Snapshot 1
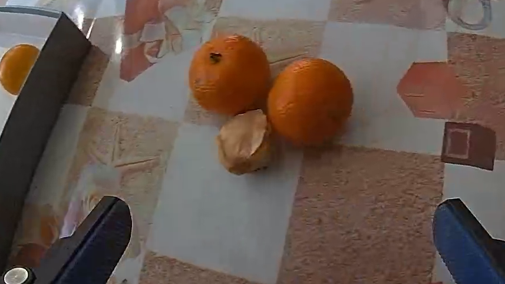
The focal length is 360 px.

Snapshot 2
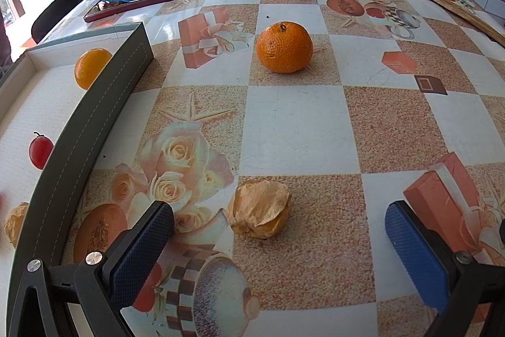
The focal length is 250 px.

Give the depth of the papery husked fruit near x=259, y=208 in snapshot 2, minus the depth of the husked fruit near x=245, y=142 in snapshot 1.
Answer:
-1.9 inches.
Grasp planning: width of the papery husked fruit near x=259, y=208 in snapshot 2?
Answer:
1.0 inches.
